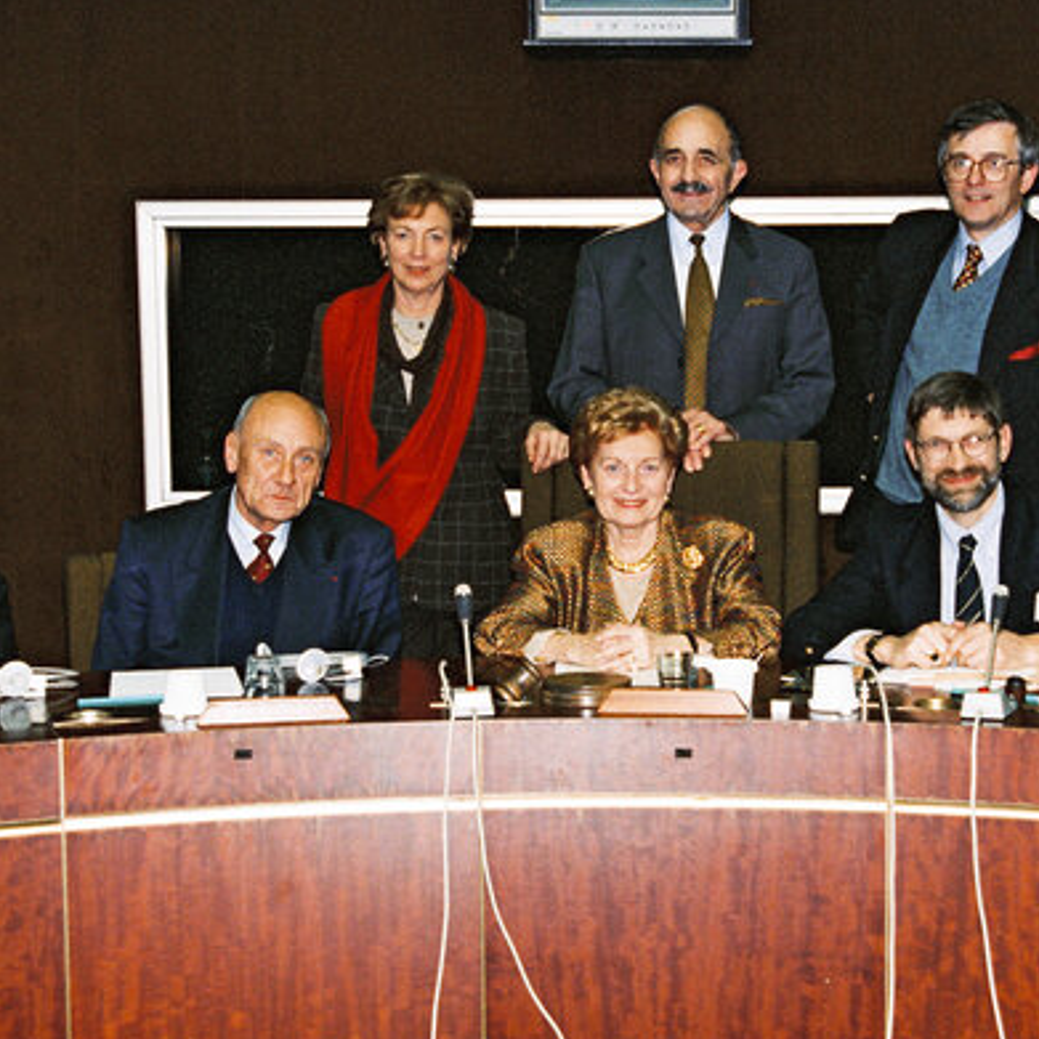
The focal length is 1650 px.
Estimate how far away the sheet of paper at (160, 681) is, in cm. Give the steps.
Opposite edges: (107, 685), (243, 683)
Physical size across the view ≈ 21.9 cm
Apparent size = √((243 - 107)² + (685 - 683)²) = 136 px
Depth = focal length · physical size / apparent size = 1650 · 21.9 / 136 = 265.7 cm
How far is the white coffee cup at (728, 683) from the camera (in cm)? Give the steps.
Opposite edges: (696, 664), (758, 664)
Physical size across the view ≈ 9.9 cm
Apparent size = 758 - 696 = 62 px
Depth = focal length · physical size / apparent size = 1650 · 9.9 / 62 = 263.5 cm
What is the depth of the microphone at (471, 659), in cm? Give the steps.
Opposite edges: (456, 584), (477, 716)
Physical size across the view ≈ 19.7 cm
Apparent size = √((477 - 456)² + (716 - 584)²) = 134 px
Depth = focal length · physical size / apparent size = 1650 · 19.7 / 134 = 242.6 cm
